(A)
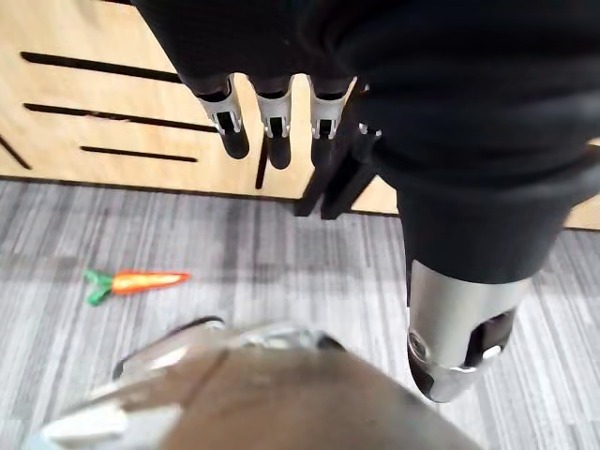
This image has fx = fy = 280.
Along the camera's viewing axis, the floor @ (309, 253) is 71 centimetres out.
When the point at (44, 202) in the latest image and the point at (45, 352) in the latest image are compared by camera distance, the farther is the point at (44, 202) in the latest image.
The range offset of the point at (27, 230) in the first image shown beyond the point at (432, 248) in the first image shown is 51 centimetres.
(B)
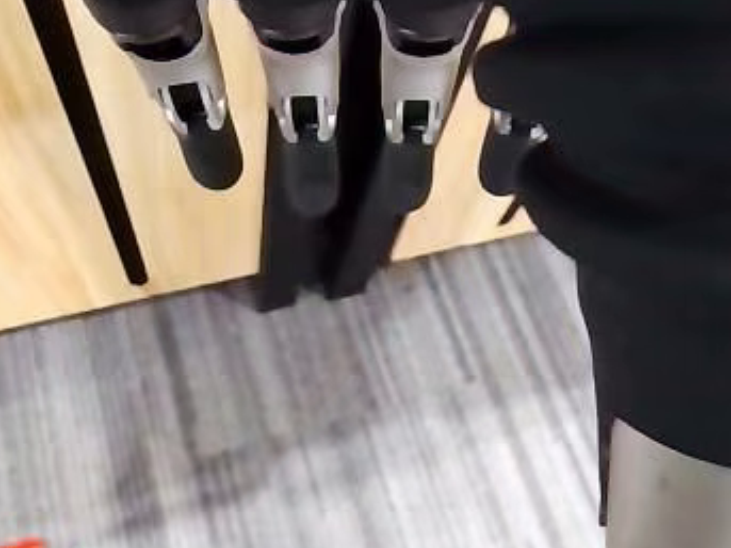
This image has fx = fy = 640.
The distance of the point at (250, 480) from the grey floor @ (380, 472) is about 13 centimetres.
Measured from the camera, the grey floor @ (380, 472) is 62 centimetres away.
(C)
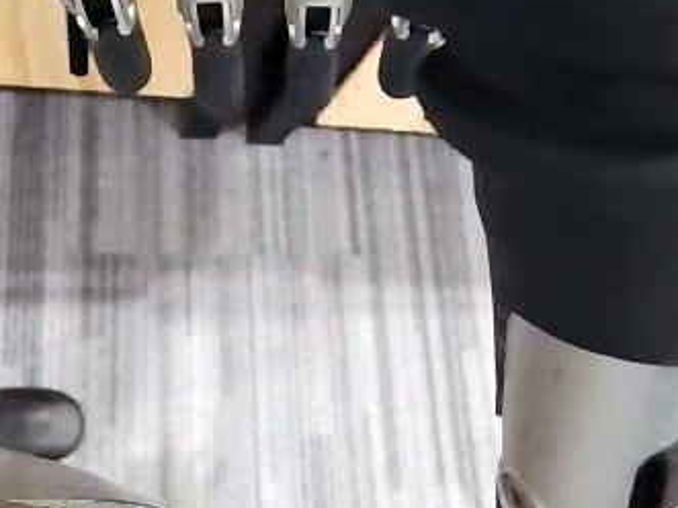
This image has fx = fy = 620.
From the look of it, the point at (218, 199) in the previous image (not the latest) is 49 centimetres from the camera.
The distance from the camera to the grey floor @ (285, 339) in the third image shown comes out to 65 centimetres.
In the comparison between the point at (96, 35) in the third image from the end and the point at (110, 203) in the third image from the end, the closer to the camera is the point at (96, 35) in the third image from the end.
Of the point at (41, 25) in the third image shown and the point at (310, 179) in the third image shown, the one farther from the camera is the point at (310, 179) in the third image shown.
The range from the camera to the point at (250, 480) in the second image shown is 59 centimetres.
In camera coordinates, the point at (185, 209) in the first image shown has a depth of 68 centimetres.
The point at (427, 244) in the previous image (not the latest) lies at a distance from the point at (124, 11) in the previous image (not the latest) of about 59 centimetres.
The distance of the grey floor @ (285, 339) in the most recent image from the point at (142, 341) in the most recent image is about 15 centimetres.
